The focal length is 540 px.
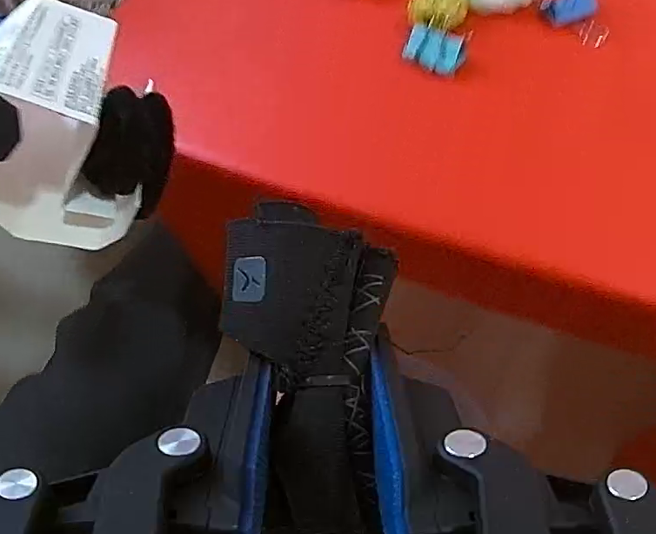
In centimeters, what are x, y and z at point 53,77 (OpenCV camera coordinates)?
(-7.5, -5.0, 12.6)

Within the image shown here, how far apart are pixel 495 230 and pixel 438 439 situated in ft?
0.373

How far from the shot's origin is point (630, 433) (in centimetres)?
54.0

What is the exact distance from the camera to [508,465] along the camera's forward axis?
76 millimetres

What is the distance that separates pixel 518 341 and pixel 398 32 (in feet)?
1.576

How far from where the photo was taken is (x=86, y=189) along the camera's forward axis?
14.6 cm

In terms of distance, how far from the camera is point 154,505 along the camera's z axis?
0.219ft

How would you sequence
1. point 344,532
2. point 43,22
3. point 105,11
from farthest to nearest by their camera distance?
point 105,11
point 43,22
point 344,532

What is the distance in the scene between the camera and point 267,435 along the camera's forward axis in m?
0.091

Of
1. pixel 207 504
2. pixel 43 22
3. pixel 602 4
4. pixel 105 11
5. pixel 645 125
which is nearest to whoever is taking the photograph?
pixel 207 504

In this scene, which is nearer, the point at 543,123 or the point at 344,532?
the point at 344,532

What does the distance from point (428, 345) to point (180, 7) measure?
489 mm

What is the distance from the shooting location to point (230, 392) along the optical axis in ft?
0.322

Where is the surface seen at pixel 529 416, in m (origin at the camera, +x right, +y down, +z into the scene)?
(0.235, 0.179, 0.583)

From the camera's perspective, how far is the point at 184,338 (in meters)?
0.490

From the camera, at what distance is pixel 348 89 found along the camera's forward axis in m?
0.227

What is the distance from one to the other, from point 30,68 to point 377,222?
0.425 ft

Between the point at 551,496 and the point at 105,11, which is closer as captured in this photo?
the point at 551,496

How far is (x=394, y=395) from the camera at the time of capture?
94 mm

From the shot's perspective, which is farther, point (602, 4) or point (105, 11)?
point (105, 11)

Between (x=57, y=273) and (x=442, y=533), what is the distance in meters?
0.589

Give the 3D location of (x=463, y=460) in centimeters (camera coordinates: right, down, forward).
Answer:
(2.1, 3.0, 7.7)

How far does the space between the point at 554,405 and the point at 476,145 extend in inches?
19.06
